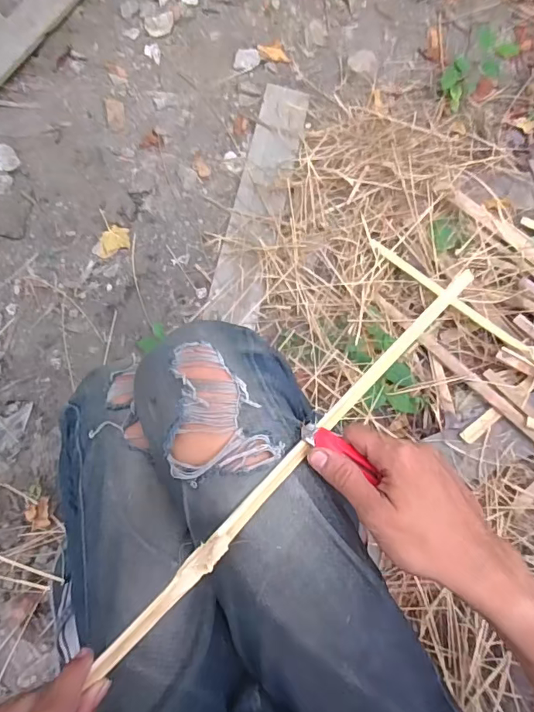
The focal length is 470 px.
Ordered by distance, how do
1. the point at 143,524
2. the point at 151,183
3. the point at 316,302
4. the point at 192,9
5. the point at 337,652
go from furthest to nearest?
the point at 192,9, the point at 151,183, the point at 316,302, the point at 143,524, the point at 337,652

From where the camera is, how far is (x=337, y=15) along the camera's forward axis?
48.66 inches

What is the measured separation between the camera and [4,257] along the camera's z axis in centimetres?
96.9

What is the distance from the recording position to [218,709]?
391mm

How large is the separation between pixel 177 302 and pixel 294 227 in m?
0.283

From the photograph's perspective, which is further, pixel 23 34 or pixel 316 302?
pixel 23 34

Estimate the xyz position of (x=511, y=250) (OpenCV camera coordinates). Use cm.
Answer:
(45.8, -19.7, 92.1)

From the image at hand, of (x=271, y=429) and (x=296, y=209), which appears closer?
(x=271, y=429)

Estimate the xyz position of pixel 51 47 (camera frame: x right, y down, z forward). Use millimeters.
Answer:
(-489, -696, 1098)

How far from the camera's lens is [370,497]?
0.329 meters

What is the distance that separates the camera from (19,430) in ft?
2.747

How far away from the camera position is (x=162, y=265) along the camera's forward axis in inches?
39.47

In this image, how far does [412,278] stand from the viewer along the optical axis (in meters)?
0.942

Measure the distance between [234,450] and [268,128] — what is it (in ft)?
3.170

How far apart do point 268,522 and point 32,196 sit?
3.106 ft

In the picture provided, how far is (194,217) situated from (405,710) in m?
0.936

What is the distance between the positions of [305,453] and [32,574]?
0.608 metres

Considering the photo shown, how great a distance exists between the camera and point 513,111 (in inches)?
45.97

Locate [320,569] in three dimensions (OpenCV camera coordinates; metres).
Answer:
(0.039, 0.159, 0.347)

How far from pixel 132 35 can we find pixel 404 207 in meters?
0.755

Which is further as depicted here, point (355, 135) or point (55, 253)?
point (355, 135)

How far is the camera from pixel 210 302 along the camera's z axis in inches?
37.22

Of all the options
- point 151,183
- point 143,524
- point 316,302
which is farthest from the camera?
point 151,183
